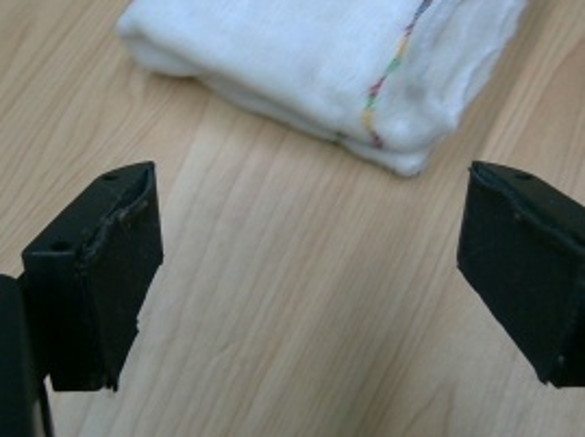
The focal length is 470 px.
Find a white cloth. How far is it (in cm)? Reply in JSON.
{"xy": [346, 38], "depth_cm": 16.5}
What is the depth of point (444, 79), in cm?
16.7
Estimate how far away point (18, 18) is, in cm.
23.0
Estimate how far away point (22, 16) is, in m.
0.231
